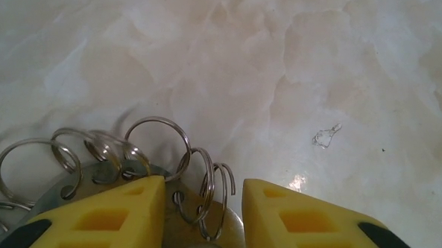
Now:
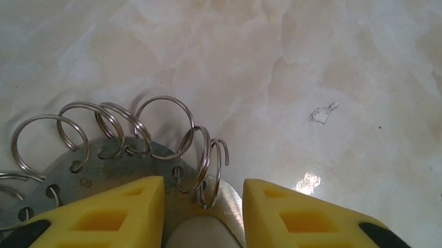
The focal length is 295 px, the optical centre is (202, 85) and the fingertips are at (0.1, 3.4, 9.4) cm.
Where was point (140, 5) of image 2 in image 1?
[135, 19]
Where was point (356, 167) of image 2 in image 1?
[359, 193]
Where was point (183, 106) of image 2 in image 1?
[178, 128]
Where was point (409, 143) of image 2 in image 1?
[412, 166]
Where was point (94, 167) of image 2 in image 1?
[88, 192]
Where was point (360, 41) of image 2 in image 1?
[364, 59]
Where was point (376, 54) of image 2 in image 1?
[380, 73]
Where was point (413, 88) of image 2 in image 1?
[416, 108]
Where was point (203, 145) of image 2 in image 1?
[205, 168]
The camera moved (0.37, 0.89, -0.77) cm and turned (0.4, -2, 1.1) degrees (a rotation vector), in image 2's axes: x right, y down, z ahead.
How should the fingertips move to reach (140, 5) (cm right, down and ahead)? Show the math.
Match in image 1: (135, 19)
Lens distortion: small
With the camera's turn undone = (135, 19) rotated by (-0.4, 2, -1.1) degrees = (145, 23)
Parallax in y = 23 − 5 = 18 px
Pixels from centre = 23 − 85 = -62 px
Depth = (focal length × move down − pixels from centre × move ahead) / parallax = (295 × 0.89 − (-62) × (-0.77)) / 18 = (262.55 − 47.74) / 18 = 214.81 / 18 = 11.9 cm
Right of the camera = (x − centre x) × depth / focal length = (140 − 202) × 11.9 / 295 = -2.5 cm
Down from the camera = (y − centre y) × depth / focal length = (5 − 85) × 11.9 / 295 = -3.2 cm
Offset = (right, down, depth) − fingertips = (-2.5, -3.2, 11.9) − (0.1, 3.4, 9.4) = (-2.6, -6.6, 2.5) cm
Would the fingertips close on that exact spot? no
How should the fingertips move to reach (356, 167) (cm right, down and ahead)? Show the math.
Match in image 1: (359, 193)
Lens distortion: small
With the camera's turn undone = (359, 193) rotated by (-0.4, 2, -1.1) degrees = (375, 194)
Parallax in y = 194 − 167 = 27 px
Pixels from centre = 194 − 85 = 109 px
Depth = (focal length × move down − pixels from centre × move ahead) / parallax = (295 × 0.89 − 109 × (-0.77)) / 27 = (262.55 − (-83.93)) / 27 = 346.48 / 27 = 12.8 cm
Right of the camera = (x − centre x) × depth / focal length = (356 − 202) × 12.8 / 295 = 6.7 cm
Down from the camera = (y − centre y) × depth / focal length = (167 − 85) × 12.8 / 295 = 3.6 cm
Offset = (right, down, depth) − fingertips = (6.7, 3.6, 12.8) − (0.1, 3.4, 9.4) = (6.6, 0.2, 3.4) cm
Would the fingertips close on that exact spot? no
